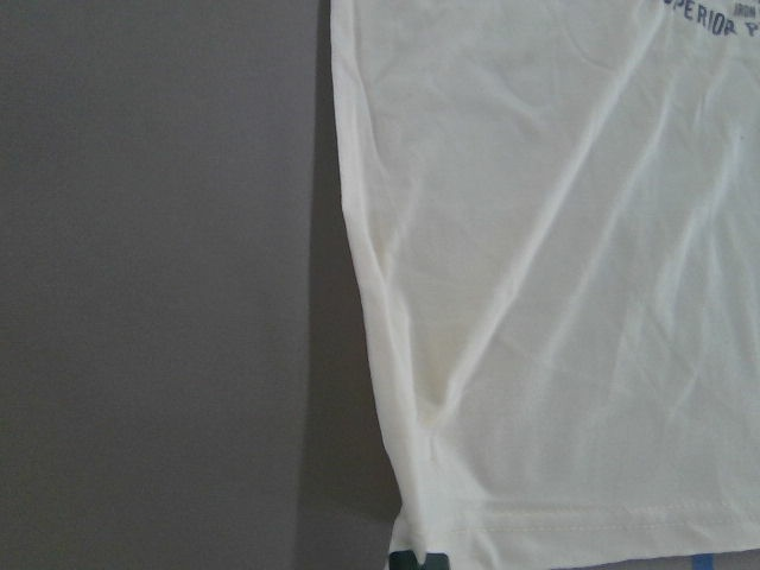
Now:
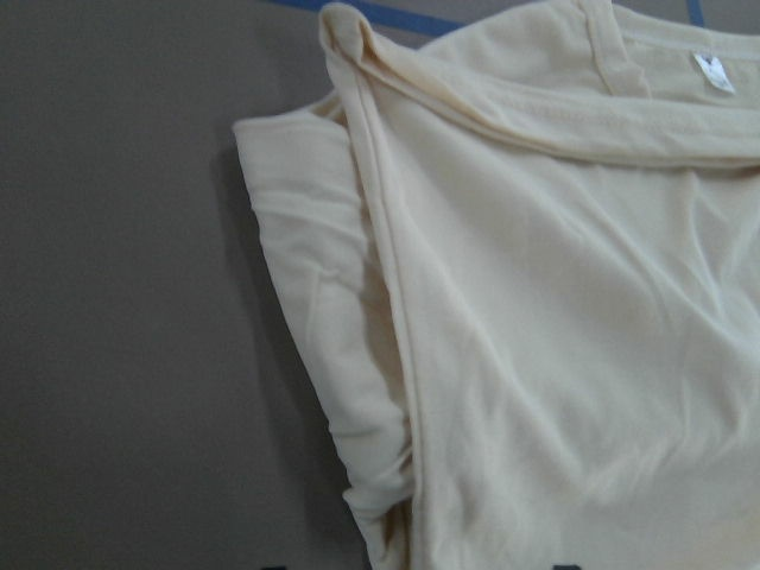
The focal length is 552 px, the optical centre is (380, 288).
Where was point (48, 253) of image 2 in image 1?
out of view
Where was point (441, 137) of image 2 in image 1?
out of view
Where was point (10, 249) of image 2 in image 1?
out of view
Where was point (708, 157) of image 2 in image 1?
out of view
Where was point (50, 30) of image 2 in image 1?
out of view
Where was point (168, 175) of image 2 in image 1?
out of view
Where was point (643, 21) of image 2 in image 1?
out of view
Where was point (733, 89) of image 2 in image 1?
out of view
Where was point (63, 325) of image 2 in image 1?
out of view
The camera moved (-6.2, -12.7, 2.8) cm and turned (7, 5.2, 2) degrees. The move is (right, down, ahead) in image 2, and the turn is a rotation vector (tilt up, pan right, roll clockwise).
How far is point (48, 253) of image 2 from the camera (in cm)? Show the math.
Match in image 1: out of view, so can't triangulate
Depth ≈ 16.9 cm
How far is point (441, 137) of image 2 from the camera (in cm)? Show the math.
Match in image 1: out of view, so can't triangulate
Depth ≈ 20.8 cm
